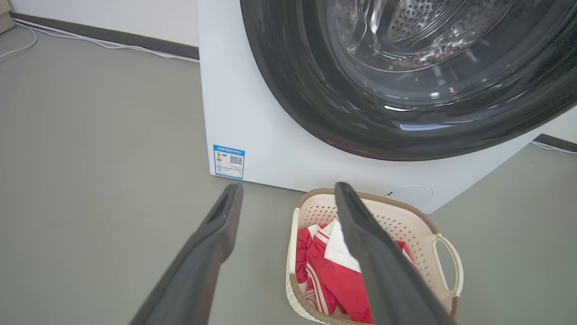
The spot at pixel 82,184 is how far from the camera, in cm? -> 55.2
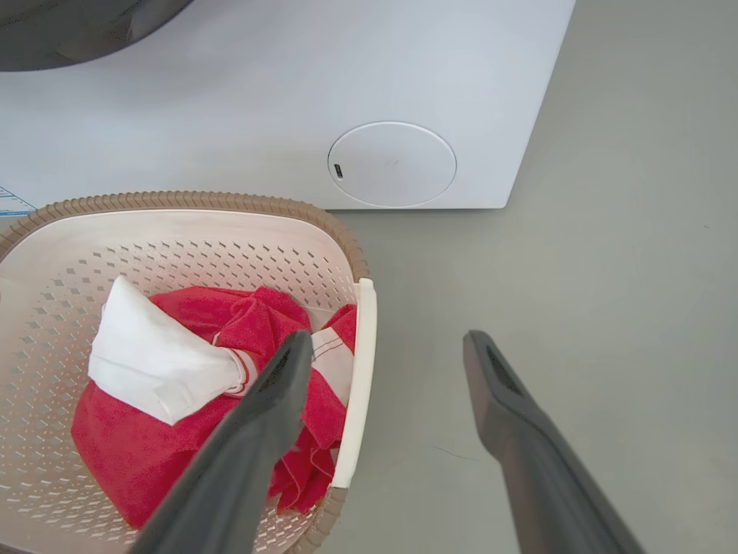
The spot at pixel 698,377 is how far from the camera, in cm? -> 31.3
